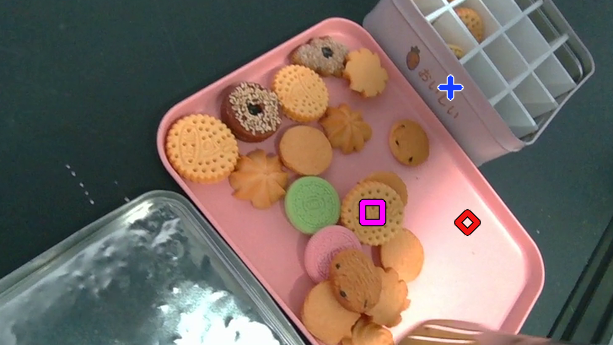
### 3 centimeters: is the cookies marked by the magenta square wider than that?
yes

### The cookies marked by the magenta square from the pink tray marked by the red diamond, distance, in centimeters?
11.4 centimeters

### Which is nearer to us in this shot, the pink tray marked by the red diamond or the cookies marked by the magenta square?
the cookies

